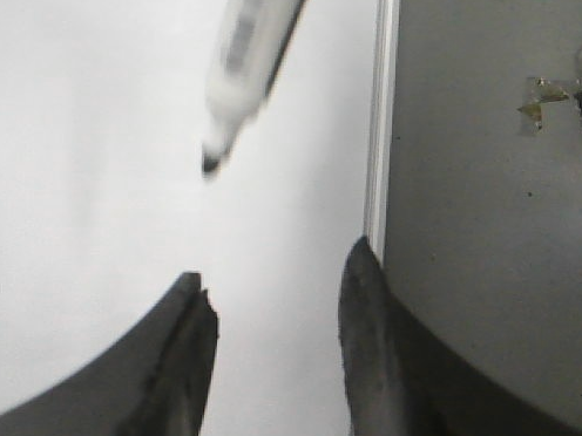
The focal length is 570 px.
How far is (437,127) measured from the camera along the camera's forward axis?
985mm

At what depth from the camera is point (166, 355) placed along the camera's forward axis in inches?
3.18

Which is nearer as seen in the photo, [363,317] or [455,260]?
[363,317]

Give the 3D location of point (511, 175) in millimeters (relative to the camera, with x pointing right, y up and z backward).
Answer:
(357, 70, -945)

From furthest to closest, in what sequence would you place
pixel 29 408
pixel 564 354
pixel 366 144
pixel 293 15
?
1. pixel 564 354
2. pixel 366 144
3. pixel 293 15
4. pixel 29 408

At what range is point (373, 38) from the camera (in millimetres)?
350

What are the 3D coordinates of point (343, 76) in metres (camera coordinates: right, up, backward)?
(0.032, 0.086, -0.345)

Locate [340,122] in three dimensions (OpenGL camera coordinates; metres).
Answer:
(0.030, 0.058, -0.344)

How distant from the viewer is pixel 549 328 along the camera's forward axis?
3.009 feet

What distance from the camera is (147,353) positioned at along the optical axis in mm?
81

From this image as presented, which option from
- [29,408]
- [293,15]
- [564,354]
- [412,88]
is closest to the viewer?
[29,408]

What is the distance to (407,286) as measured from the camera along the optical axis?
993 millimetres

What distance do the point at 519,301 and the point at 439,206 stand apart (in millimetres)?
192

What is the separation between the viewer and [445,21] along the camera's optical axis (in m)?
0.996

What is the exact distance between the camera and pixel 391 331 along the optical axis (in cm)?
9.3

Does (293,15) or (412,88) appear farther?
(412,88)

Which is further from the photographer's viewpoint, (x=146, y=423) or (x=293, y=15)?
(x=293, y=15)

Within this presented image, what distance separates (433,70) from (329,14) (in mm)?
703

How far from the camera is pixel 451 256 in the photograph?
97.1 centimetres

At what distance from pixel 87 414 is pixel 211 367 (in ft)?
0.161

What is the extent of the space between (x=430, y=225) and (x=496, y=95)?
0.242m

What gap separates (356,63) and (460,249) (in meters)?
0.681

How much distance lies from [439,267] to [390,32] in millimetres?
679
